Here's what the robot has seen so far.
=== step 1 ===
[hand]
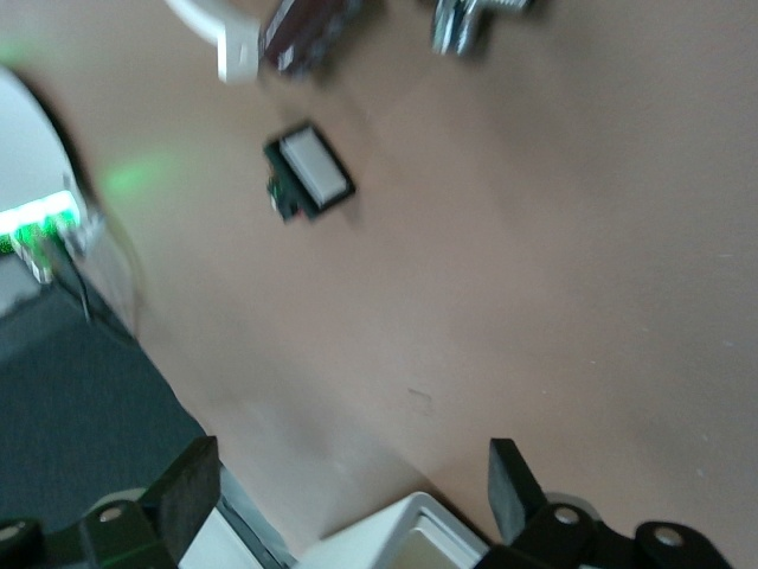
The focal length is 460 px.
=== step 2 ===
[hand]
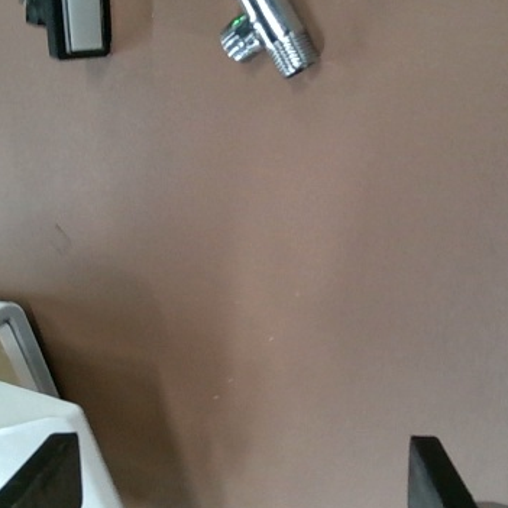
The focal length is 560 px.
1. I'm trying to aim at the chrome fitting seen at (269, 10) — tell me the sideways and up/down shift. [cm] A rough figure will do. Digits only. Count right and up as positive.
1, 16
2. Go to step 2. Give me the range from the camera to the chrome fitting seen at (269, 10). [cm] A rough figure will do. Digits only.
25
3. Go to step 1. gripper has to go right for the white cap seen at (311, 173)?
no
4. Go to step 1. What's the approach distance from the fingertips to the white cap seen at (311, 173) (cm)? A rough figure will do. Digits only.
10
